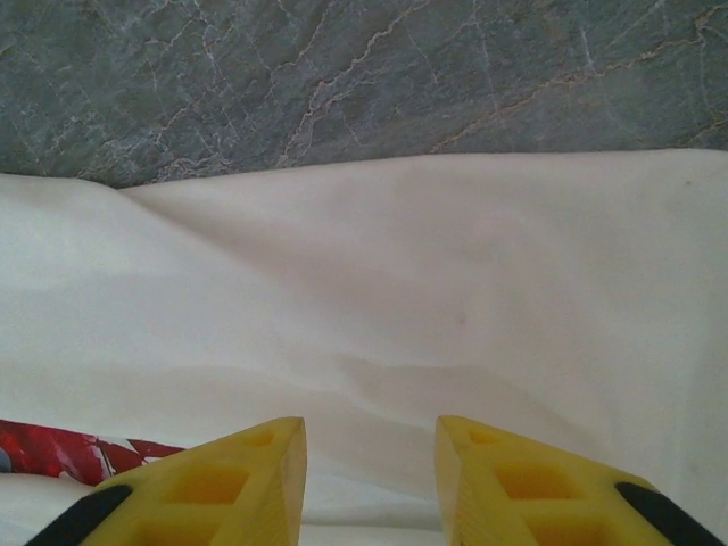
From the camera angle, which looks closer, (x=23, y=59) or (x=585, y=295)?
(x=585, y=295)

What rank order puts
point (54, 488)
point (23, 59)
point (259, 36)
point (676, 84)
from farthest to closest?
point (54, 488), point (23, 59), point (259, 36), point (676, 84)

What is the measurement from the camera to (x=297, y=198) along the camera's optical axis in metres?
0.138

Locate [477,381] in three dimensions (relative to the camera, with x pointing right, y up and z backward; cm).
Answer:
(3.3, -3.4, -13.4)

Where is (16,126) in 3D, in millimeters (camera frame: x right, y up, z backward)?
(-127, 51, -158)

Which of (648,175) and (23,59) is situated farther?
(23,59)

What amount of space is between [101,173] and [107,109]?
22 mm

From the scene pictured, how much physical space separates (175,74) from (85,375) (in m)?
0.115

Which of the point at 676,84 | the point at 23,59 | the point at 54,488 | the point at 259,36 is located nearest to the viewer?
the point at 676,84

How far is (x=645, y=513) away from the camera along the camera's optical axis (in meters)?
0.056

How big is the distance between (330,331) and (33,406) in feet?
0.425

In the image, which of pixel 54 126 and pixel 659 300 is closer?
pixel 659 300

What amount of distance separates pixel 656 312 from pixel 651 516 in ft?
0.262

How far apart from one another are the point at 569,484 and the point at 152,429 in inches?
5.92

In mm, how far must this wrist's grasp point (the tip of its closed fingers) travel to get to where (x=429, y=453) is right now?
57

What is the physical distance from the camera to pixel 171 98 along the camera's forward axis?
0.468 ft

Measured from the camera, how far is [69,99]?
0.152m

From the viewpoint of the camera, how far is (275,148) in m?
0.137

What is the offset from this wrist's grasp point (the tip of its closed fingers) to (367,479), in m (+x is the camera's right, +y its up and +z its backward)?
(-0.001, -0.035, -0.054)

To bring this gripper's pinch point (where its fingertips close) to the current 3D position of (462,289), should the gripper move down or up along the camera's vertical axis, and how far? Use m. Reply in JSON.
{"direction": "up", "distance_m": 0.029}

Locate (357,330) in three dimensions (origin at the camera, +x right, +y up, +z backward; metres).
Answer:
(-0.003, -0.019, -0.140)

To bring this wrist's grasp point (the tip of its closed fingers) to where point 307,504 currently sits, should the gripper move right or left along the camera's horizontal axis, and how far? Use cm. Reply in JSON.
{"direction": "left", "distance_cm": 2.2}

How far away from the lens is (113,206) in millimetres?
152

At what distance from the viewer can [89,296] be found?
0.161 meters

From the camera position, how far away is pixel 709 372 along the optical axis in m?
0.120

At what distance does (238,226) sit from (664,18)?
13.0 cm

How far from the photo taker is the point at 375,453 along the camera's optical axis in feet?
0.477
